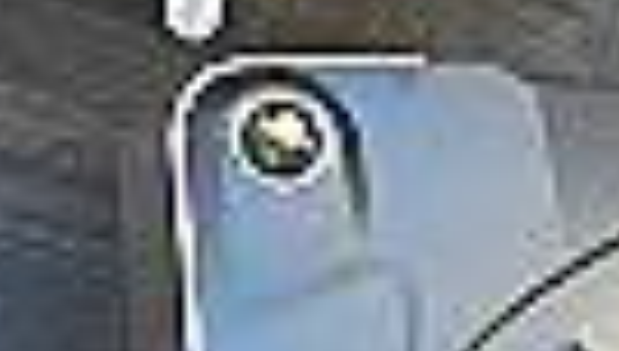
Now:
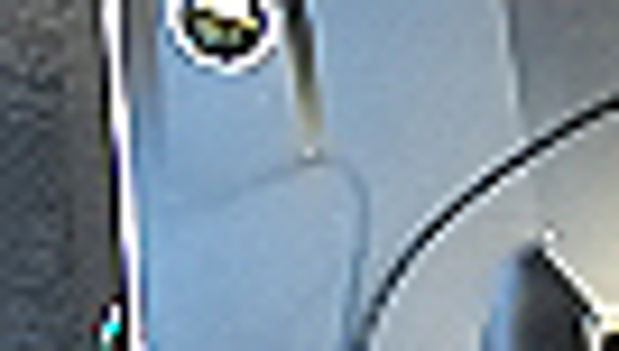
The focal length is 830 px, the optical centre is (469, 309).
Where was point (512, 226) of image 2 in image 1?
[553, 326]
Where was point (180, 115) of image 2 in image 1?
[242, 234]
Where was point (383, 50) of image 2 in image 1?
[429, 161]
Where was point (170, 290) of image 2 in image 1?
out of view
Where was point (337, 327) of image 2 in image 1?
out of view
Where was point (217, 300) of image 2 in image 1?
out of view
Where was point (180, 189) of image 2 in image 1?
[242, 301]
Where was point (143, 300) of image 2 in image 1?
out of view
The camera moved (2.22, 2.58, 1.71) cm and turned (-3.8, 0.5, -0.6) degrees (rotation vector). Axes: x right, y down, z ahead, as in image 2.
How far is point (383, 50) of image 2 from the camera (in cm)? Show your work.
Match in image 1: (429, 161)
Lens distortion: small
Without the rotation = (429, 161) rotated by (3.8, -0.5, 0.6) degrees = (423, 103)
Parallax in y = 103 − 50 = 53 px
Pixels from centre = 103 − 309 = -206 px
Depth = (focal length × move down − pixels from centre × move ahead) ÷ parallax = (830 × 2.58 − (-206) × 1.71) ÷ 53 = (2141.4 − (-352.26)) ÷ 53 = 2493.66 ÷ 53 = 47.1 cm
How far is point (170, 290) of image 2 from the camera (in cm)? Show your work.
Match in image 1: out of view, so can't triangulate
Depth ≈ 40.0 cm
